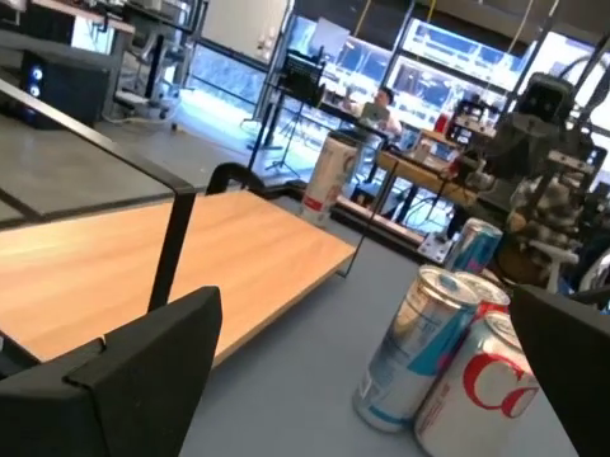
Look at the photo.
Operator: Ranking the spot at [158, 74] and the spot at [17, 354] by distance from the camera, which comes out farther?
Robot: The spot at [158, 74] is the farther one.
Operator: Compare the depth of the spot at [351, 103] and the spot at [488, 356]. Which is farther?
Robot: The spot at [351, 103] is farther.
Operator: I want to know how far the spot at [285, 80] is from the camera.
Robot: Looks like 3.24 m.
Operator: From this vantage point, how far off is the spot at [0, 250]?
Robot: Somewhere near 0.32 m.
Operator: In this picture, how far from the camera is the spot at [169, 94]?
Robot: Roughly 3.54 m.
